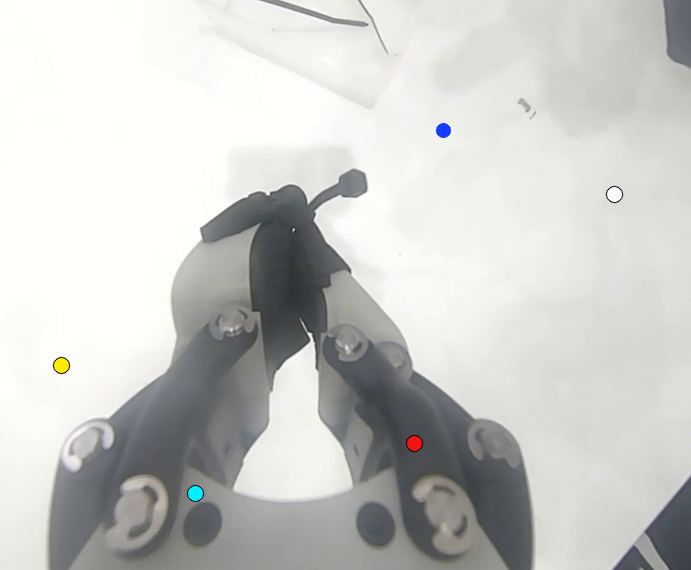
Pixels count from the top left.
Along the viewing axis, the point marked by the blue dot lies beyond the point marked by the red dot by 14.0 cm.
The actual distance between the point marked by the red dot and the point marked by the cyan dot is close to 3.7 cm.
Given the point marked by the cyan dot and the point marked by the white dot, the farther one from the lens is the point marked by the white dot.
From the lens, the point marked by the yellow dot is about 24.4 cm away.
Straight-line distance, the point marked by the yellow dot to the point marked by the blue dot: 27.1 cm.
